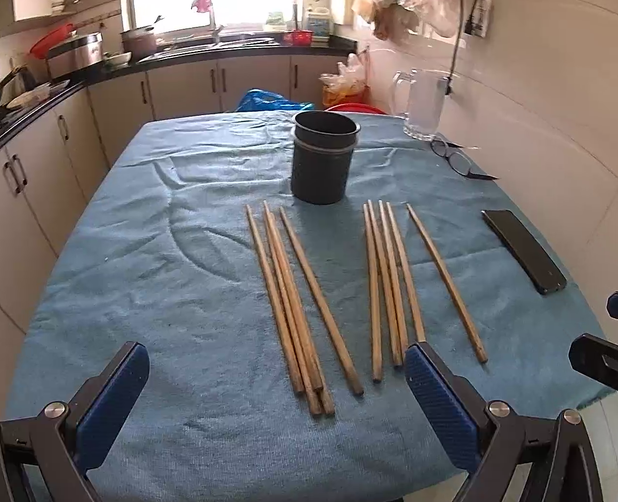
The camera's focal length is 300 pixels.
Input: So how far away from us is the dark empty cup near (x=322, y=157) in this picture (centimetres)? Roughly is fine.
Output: 33 cm
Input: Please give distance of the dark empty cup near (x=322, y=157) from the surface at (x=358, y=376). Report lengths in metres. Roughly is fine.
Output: 0.23 m
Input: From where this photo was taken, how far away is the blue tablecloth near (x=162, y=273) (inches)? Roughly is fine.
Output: 11 in
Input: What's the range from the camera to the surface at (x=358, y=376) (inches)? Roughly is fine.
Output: 9 in
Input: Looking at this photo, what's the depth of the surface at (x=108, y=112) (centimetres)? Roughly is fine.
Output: 123 cm
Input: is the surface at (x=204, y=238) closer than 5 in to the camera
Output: no
